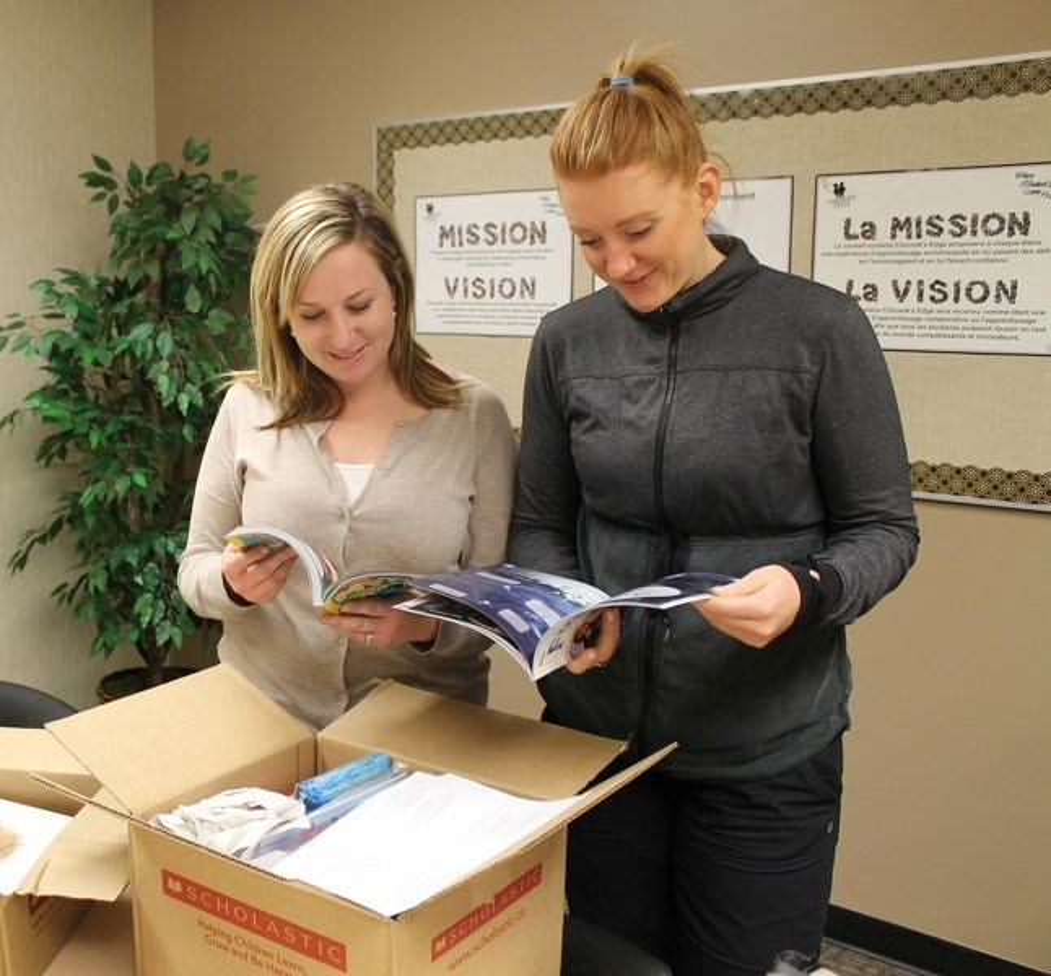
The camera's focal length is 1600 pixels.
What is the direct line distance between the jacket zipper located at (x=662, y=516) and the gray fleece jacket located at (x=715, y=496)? 0.07 metres
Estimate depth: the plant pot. 3.81 metres
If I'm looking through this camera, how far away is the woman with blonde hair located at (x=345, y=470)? 2.02 metres
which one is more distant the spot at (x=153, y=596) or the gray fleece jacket the spot at (x=153, y=596)
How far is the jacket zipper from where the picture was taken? 1.83 metres
